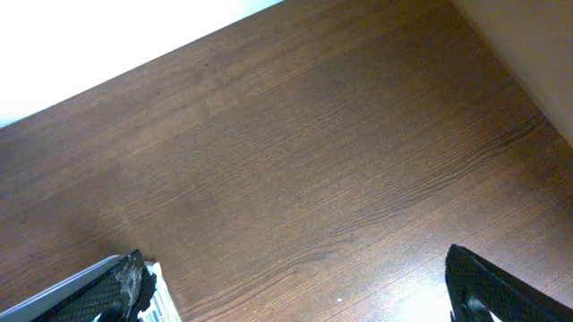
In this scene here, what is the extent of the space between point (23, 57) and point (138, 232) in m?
0.290

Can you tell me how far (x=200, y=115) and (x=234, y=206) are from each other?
160 millimetres

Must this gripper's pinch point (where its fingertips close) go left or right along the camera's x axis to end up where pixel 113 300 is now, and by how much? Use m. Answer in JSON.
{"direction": "left", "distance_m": 0.044}

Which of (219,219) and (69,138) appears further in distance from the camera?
(69,138)

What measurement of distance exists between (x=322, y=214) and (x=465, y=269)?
356 mm

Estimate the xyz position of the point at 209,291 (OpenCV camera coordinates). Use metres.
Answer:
(-0.104, 0.185, 0.406)

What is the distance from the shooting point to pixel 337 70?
49.6 centimetres

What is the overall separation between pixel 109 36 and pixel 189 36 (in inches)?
4.92

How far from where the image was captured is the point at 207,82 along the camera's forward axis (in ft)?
1.617

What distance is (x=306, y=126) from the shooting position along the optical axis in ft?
1.538

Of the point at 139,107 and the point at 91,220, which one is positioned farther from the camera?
the point at 139,107

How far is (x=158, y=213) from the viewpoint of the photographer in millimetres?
435

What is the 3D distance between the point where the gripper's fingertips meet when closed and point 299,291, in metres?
0.344

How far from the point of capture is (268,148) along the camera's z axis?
1.511 feet

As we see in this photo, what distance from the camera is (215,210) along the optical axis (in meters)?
0.436

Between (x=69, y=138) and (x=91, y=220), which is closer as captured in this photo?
(x=91, y=220)

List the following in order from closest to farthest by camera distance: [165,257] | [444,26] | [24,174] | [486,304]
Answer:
1. [486,304]
2. [165,257]
3. [24,174]
4. [444,26]

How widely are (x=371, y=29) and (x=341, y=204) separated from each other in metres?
0.319

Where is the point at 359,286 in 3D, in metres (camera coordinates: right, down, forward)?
(0.106, 0.177, 0.404)

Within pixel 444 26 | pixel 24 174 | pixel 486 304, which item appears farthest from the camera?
pixel 444 26

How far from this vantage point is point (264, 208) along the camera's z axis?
0.435m

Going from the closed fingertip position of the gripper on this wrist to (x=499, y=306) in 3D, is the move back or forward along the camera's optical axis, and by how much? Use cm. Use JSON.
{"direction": "back", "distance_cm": 3.0}

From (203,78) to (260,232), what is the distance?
0.275 meters

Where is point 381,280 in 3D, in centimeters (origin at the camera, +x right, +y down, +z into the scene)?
(13.8, 17.0, 40.6)

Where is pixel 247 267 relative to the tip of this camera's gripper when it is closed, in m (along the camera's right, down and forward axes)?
(-0.052, 0.119, 0.319)

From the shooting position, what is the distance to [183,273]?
1.354ft

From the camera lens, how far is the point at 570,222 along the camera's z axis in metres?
0.423
